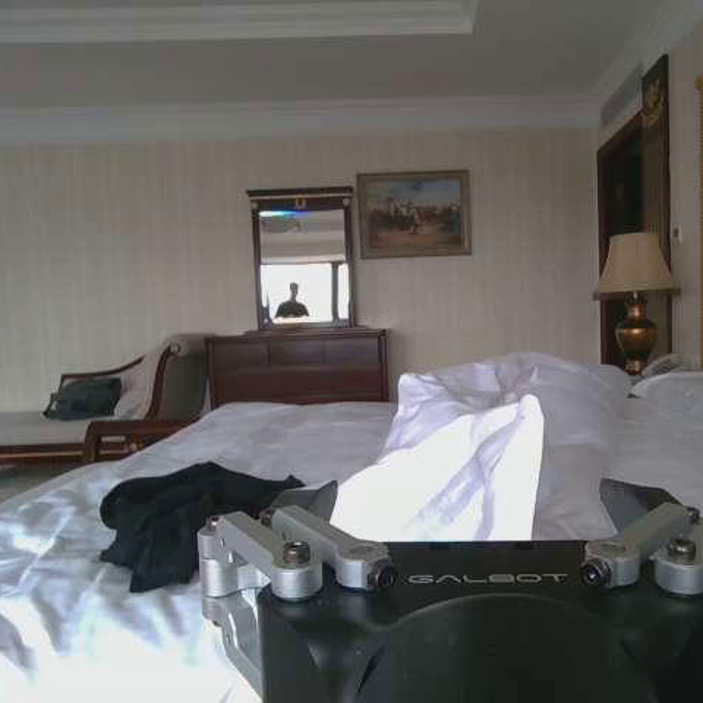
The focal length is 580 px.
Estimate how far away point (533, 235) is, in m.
4.207
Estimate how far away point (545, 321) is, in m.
4.252
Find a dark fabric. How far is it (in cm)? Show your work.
Location: (82, 399)
Endpoints: (50, 399), (119, 399)
Size in pixels = 119 − 50 = 69 px
Physical size ≈ 42.1 cm
Depth = focal length × physical size ÷ size in pixels = 580 × 42.1 ÷ 69 = 353.9 cm
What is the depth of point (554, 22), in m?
3.092
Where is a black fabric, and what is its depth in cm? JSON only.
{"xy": [158, 513], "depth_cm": 80.5}
